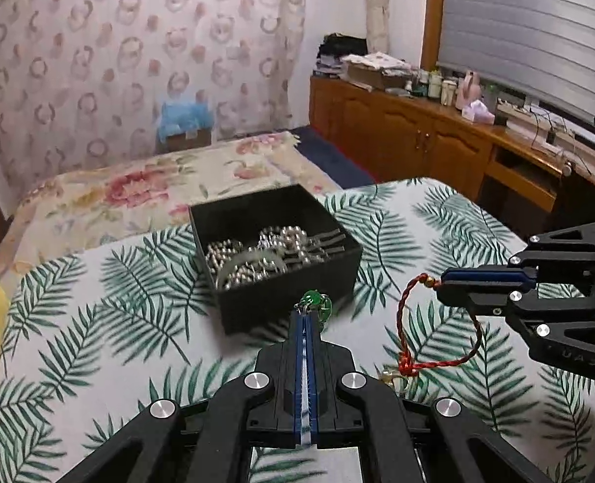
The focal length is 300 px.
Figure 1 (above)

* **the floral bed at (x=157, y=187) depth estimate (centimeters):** 104
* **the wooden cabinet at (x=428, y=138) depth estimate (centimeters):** 138
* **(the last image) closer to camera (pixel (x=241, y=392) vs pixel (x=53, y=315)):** pixel (x=241, y=392)
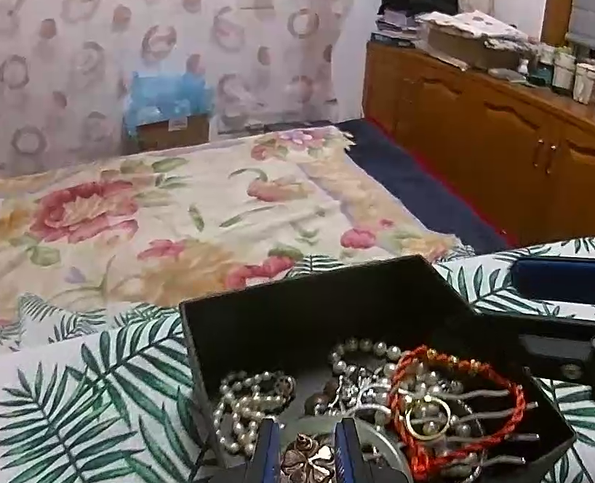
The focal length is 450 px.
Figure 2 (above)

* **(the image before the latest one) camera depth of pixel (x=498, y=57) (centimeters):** 120
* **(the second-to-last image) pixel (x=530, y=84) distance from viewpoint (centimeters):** 110
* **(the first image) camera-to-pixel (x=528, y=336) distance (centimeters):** 11
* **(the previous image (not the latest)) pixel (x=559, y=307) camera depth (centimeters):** 10
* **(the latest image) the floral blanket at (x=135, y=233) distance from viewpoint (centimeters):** 89
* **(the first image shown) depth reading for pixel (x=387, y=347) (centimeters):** 24
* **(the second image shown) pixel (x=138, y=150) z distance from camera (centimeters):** 173
